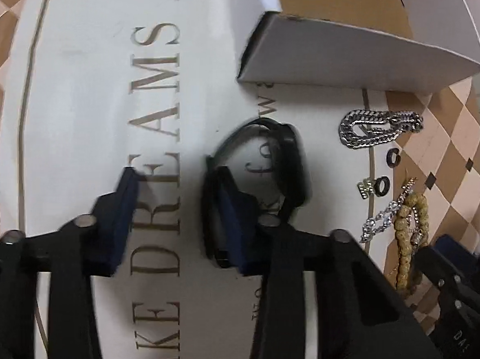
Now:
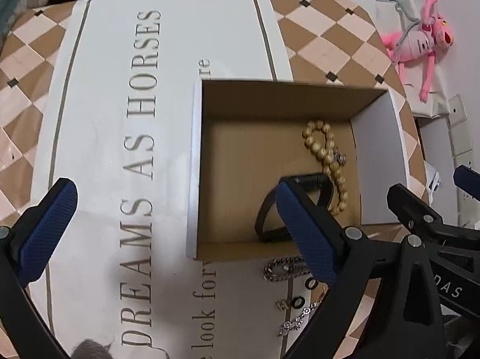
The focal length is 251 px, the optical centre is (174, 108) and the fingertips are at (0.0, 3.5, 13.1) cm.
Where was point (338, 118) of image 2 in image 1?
out of view
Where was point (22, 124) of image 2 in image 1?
out of view
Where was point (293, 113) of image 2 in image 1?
out of view
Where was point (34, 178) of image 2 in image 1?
[17, 31]
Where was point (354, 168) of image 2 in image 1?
[407, 26]
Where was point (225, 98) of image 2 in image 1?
out of view
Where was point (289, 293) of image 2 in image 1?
[371, 169]
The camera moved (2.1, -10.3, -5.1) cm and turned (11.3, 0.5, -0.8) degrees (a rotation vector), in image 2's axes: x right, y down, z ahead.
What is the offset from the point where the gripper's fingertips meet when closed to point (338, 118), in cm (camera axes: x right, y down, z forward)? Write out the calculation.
Match in image 1: out of view, so can't triangulate
Estimated depth ≈ 21.8 cm
Right of the camera ≈ 16.9 cm
Down from the camera ≈ 1.0 cm
From the fingertips = (right, down, depth) − fingertips = (16.9, 1.0, 21.8) − (0.0, 3.5, 13.1) = (16.9, -2.5, 8.7) cm
Between the fingers? no
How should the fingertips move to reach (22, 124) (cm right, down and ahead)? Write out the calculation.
Match in image 1: out of view, so can't triangulate
Estimated depth ≈ 24.5 cm
Right of the camera ≈ -17.2 cm
Down from the camera ≈ 1.8 cm
From the fingertips = (right, down, depth) − fingertips = (-17.2, 1.8, 24.5) − (0.0, 3.5, 13.1) = (-17.2, -1.7, 11.4) cm
Between the fingers? no
